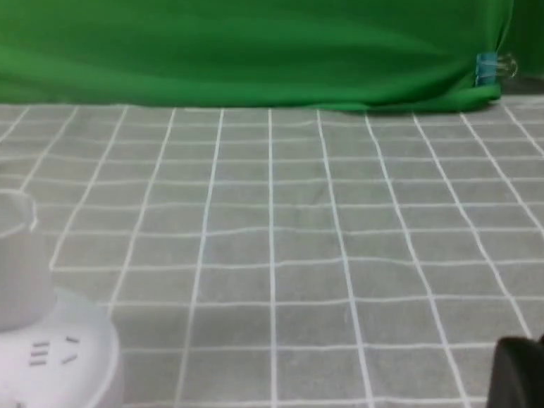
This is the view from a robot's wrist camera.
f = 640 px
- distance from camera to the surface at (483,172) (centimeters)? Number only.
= 52.1
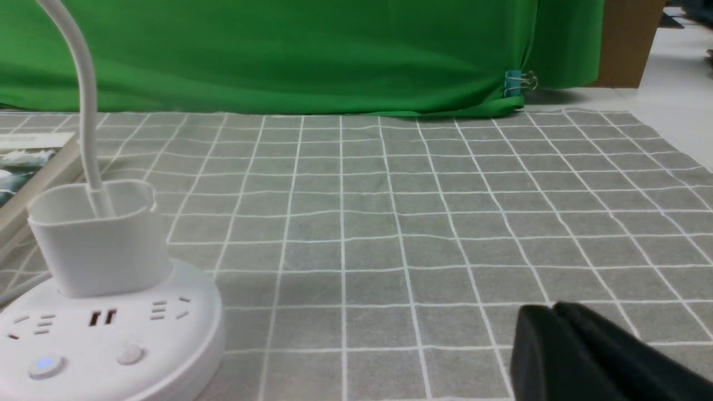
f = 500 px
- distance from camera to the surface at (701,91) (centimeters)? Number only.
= 73.8
